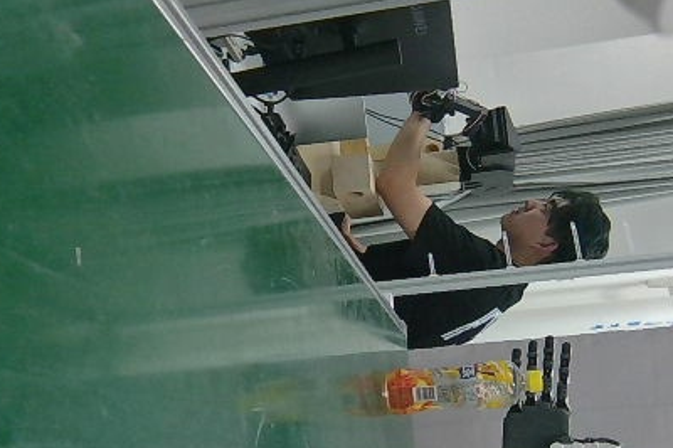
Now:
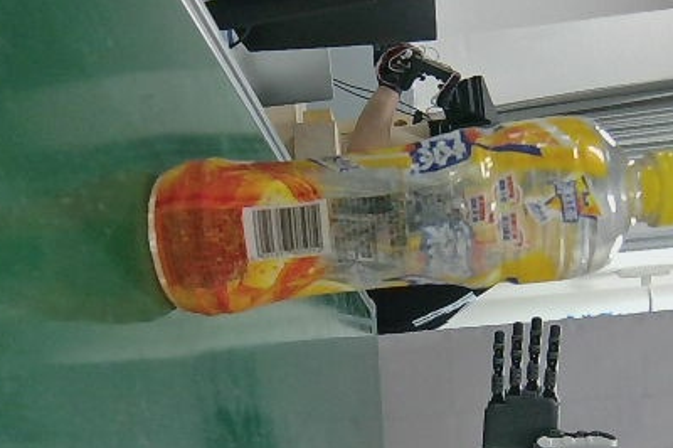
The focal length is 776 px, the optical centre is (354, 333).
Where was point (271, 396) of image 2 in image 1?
[319, 411]
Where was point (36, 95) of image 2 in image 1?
[186, 239]
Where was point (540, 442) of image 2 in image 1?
[553, 447]
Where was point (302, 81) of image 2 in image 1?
[339, 120]
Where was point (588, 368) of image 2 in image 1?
[603, 379]
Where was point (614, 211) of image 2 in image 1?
moved
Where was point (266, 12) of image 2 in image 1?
[308, 76]
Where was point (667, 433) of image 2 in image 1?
out of view
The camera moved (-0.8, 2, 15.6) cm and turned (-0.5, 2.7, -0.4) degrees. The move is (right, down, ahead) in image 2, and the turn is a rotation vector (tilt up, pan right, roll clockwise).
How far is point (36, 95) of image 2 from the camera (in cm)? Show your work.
In image 1: (186, 239)
Lens distortion: small
Corrected for the turn = (186, 239) rotated by (0.5, -2.7, 0.4) degrees = (148, 230)
Disparity in y = 230 - 95 = 135 px
Pixels from centre = 230 - 333 = -103 px
Depth = (focal length * move down - pixels from centre * move ahead) / disparity = (776 * 2 - (-103) * 15.6) / 135 = (1552 - (-1606.8)) / 135 = 3158.8 / 135 = 23.4 cm
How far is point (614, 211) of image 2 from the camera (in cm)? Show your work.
In image 1: it moved, so can't triangulate
Depth by eye ~ 32.2 cm
